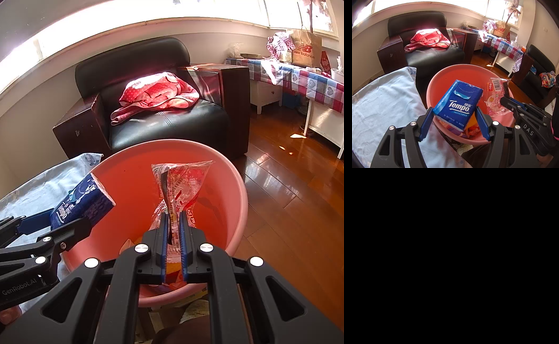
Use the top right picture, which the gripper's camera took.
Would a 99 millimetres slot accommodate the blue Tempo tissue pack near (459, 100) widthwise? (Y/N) Y
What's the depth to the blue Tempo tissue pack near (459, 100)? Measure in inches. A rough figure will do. about 5 inches
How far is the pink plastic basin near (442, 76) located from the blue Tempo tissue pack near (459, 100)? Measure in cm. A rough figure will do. about 12 centimetres
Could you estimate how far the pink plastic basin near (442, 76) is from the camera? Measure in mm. about 218 millimetres
